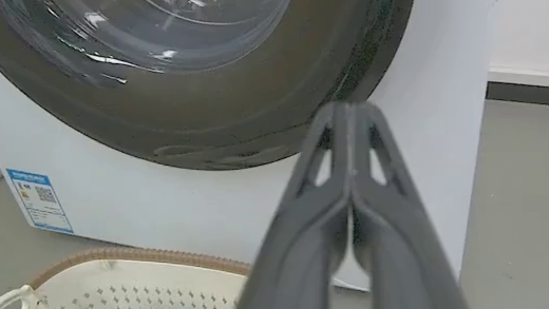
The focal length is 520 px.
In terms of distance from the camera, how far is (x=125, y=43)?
0.569 m

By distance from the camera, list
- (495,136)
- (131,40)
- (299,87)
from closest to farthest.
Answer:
(299,87)
(131,40)
(495,136)

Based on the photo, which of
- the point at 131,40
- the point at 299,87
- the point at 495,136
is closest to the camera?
the point at 299,87

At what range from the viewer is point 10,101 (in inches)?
26.00

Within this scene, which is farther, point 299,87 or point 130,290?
point 130,290

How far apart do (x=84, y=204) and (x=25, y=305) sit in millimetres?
191

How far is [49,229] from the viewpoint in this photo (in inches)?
32.17

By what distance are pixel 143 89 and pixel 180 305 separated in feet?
0.813

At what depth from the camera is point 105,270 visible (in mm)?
608

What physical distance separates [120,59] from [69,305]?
0.275 meters

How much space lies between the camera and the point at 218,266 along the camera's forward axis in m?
0.571

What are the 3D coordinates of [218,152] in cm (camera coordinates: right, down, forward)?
(-5.6, -0.3, 54.2)

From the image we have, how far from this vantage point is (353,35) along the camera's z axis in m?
0.408

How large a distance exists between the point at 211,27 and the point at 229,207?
0.729ft

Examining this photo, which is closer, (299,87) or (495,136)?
(299,87)

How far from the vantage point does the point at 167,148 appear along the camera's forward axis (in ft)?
1.854

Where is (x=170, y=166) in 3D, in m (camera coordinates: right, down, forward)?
(-0.110, 0.011, 0.582)

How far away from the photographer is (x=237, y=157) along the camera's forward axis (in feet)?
1.765

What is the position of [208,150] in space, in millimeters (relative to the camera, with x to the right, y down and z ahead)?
(-66, -5, 545)

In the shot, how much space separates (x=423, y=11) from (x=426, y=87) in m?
0.075

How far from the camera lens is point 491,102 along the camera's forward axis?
3.266 feet

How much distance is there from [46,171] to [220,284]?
0.304 metres

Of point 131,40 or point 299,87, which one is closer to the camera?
point 299,87
